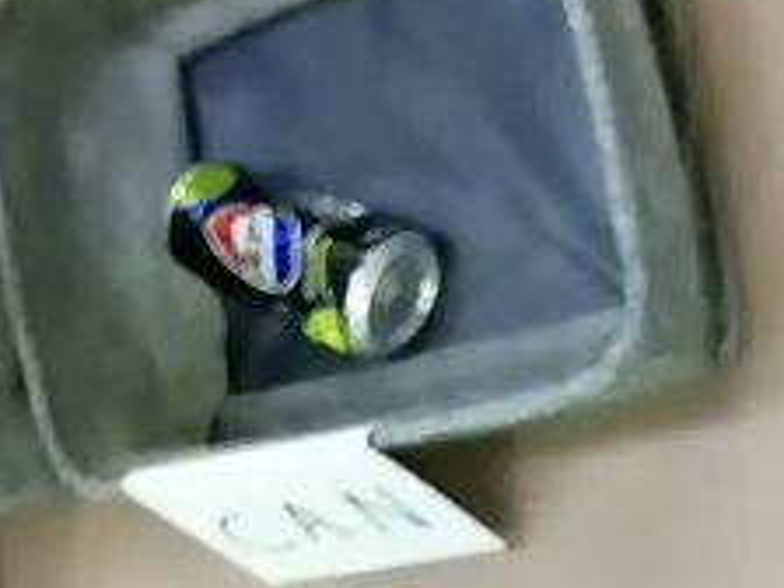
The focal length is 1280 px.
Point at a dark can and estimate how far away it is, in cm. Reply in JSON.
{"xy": [351, 267], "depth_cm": 49.3}
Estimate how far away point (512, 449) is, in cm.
51.4
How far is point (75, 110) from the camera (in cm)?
56.6
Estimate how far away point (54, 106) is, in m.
0.558
